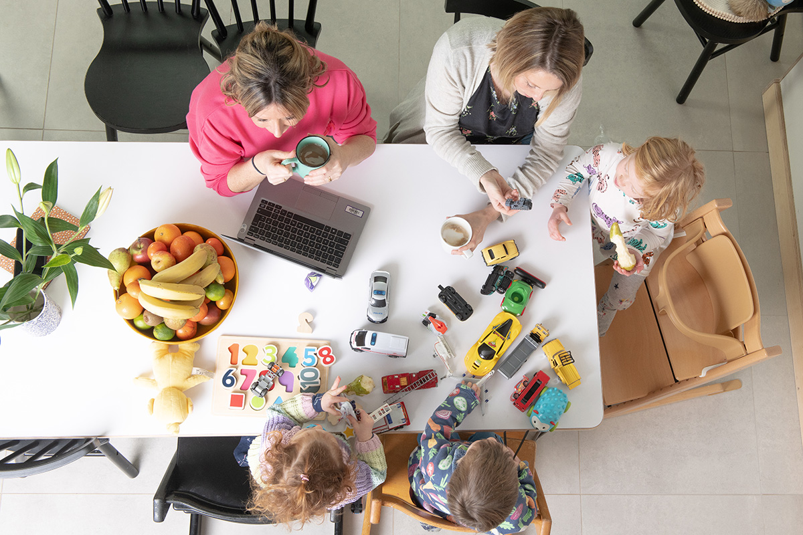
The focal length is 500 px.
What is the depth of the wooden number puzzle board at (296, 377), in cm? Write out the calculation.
Endpoints: (214, 376), (329, 380)
Real size ≈ 32.5 cm
Size in the image = √((329 - 214)² + (380 - 376)²) = 115 px
Depth = focal length · real size / size in the image = 500 · 32.5 / 115 = 141.3 cm
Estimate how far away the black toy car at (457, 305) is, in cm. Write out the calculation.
Endpoints: (438, 285), (469, 317)
Real size ≈ 12.8 cm
Size in the image = √((469 - 438)² + (317 - 285)²) = 45 px
Depth = focal length · real size / size in the image = 500 · 12.8 / 45 = 142.2 cm
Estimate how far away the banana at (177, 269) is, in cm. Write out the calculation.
Endpoints: (152, 280), (206, 250)
Real size ≈ 15.7 cm
Size in the image = √((206 - 152)² + (280 - 250)²) = 62 px
Depth = focal length · real size / size in the image = 500 · 15.7 / 62 = 126.6 cm
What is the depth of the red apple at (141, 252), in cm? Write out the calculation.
Endpoints: (140, 237), (140, 264)
Real size ≈ 7.2 cm
Size in the image = 264 - 237 = 27 px
Depth = focal length · real size / size in the image = 500 · 7.2 / 27 = 133.3 cm
